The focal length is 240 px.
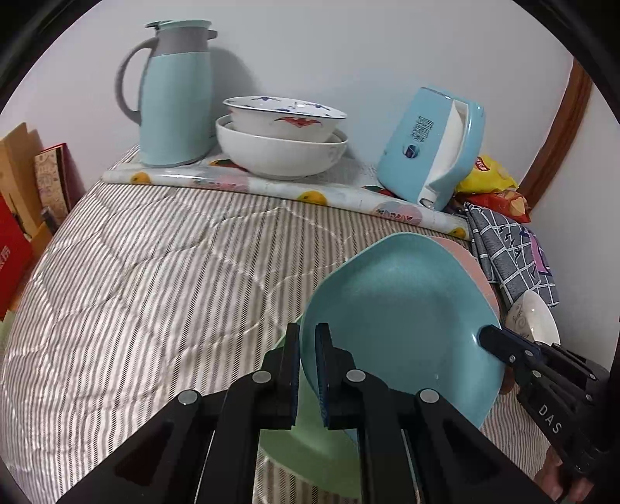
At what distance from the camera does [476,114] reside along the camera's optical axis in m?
0.201

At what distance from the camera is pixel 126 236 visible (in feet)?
0.714

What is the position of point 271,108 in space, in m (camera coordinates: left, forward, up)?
(0.060, 0.341, 0.277)

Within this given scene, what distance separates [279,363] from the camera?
0.088 meters

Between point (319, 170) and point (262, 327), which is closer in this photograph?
point (262, 327)

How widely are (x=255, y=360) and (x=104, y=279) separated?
0.586 ft

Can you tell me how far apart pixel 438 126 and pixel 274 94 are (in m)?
0.284

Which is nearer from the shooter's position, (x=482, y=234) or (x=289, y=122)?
(x=289, y=122)

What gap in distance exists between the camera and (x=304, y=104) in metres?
0.346

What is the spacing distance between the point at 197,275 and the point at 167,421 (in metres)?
0.176

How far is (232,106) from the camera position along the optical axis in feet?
0.758

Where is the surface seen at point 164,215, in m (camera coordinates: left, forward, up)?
(0.172, 0.247, 0.065)

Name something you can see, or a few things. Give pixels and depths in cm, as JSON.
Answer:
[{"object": "teal plate", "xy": [399, 318], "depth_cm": 15.6}, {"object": "green plate", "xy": [306, 454], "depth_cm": 13.4}]

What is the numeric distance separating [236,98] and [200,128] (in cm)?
7.6

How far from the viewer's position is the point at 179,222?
0.246 m

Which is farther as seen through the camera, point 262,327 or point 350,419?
point 262,327

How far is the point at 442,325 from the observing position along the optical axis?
160 millimetres

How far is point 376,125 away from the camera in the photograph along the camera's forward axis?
393 mm
